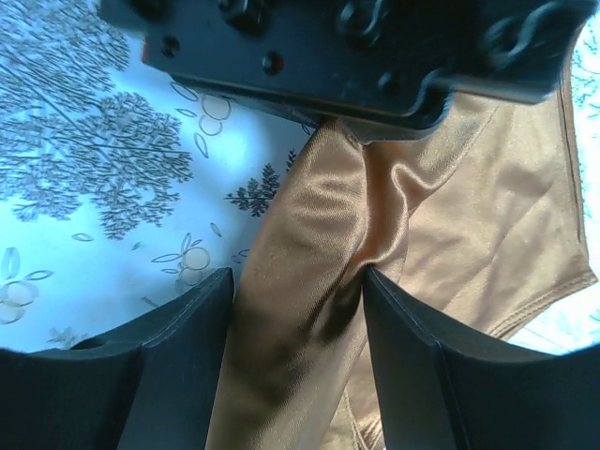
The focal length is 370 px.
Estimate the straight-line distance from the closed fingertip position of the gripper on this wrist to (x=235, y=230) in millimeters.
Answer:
31

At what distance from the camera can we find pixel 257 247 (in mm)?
141

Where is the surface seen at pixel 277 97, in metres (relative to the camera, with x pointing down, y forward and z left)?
(-0.025, 0.069, 0.004)

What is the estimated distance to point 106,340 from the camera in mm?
76

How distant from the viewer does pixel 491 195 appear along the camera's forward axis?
0.197m

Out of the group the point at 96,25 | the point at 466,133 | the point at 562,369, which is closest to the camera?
the point at 562,369

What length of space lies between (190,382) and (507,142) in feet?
0.614

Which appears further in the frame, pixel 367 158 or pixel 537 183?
pixel 537 183

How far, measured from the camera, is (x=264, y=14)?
0.058 metres

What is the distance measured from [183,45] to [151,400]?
6.6 centimetres

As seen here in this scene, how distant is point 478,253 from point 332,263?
102 millimetres

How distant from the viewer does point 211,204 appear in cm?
14.5

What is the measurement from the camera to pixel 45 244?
126 mm

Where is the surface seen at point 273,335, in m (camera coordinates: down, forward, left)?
(0.042, 0.147, 0.011)

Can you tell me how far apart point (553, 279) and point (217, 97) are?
22.9 centimetres

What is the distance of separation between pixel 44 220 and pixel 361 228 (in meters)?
0.116

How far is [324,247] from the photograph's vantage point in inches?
5.67

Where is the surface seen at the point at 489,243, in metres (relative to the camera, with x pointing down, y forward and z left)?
(0.008, 0.204, -0.106)

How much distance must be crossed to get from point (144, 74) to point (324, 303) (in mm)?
107

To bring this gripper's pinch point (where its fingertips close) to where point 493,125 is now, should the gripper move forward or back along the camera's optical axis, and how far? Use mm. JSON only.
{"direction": "forward", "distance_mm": 31}

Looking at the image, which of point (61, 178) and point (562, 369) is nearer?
point (562, 369)

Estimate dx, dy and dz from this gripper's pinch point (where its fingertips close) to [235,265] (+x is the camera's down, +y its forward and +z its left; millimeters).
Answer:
(-4, 6, 26)

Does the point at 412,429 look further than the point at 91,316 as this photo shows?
No

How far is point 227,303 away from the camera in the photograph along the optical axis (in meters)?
0.136

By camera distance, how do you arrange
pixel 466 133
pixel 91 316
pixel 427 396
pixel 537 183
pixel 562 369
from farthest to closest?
1. pixel 537 183
2. pixel 466 133
3. pixel 91 316
4. pixel 427 396
5. pixel 562 369

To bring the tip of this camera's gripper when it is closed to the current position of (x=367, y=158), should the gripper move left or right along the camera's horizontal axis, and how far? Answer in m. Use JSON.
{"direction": "right", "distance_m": 0.030}

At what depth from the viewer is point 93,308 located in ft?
0.451
